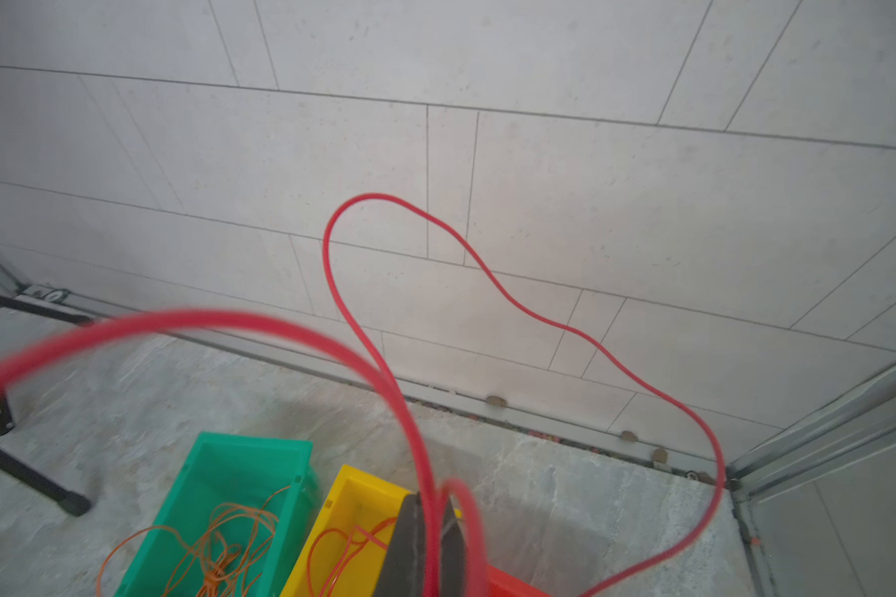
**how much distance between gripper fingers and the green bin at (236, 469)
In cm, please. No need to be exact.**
36

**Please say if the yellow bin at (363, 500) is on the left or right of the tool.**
left

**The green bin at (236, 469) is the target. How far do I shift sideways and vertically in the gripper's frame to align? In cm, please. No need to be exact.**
left by 21, down by 22

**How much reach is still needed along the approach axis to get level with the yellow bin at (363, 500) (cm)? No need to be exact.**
17

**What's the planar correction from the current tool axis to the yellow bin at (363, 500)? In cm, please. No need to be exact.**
left by 6, down by 22

